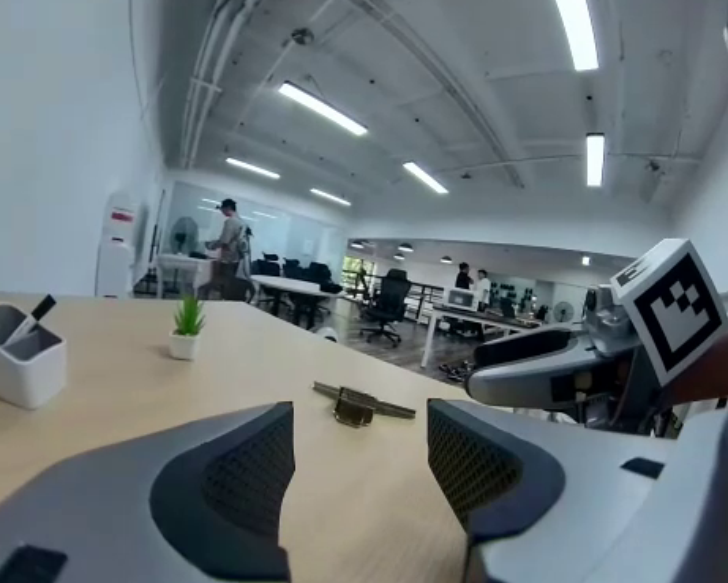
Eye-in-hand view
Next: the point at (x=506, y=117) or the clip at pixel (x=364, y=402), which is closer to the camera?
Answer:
the clip at pixel (x=364, y=402)
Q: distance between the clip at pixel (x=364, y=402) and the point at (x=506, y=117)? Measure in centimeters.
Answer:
404.4 centimeters
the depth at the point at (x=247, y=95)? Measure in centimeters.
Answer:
318.8 centimeters
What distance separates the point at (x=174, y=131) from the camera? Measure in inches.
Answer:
125.5 inches
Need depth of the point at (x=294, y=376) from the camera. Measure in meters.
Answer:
0.424 meters
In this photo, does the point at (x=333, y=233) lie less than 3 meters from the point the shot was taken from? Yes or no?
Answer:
no
